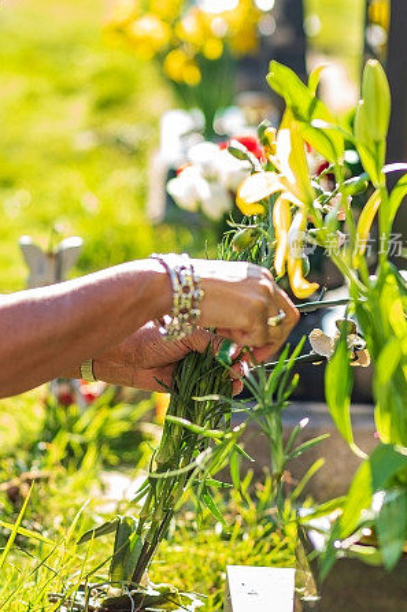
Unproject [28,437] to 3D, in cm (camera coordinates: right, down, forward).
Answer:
(-42, 31, 343)

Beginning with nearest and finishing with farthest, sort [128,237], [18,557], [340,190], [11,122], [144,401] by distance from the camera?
1. [340,190]
2. [18,557]
3. [144,401]
4. [128,237]
5. [11,122]

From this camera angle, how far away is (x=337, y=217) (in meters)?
1.75

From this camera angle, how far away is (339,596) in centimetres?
172

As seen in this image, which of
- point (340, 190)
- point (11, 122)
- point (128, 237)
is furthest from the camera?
point (11, 122)

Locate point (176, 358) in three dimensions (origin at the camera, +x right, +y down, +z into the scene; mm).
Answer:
(-42, 79, 2182)

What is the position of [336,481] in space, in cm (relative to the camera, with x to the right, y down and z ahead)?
(29, 39, 319)

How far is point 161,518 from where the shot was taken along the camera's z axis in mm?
2122

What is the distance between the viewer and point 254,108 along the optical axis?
535cm

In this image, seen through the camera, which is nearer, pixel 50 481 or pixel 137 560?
pixel 137 560

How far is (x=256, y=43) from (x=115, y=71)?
2.15 meters

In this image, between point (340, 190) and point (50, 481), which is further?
point (50, 481)

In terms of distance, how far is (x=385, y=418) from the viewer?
1.66 meters

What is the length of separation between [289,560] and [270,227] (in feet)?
2.96

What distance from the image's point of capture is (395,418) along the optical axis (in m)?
1.62

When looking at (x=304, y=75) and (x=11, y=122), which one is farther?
(x=11, y=122)

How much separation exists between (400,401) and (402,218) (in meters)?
1.69

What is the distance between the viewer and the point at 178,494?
209 cm

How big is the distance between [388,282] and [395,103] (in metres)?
1.91

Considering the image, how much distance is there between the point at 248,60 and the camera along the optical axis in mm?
6438

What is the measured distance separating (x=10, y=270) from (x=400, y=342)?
333 centimetres

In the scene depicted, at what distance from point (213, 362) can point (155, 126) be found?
452 cm

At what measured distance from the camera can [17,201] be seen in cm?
552
